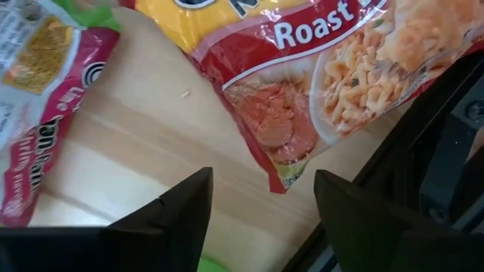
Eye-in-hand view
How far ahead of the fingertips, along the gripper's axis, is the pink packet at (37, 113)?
12 millimeters

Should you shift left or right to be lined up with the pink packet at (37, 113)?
Left

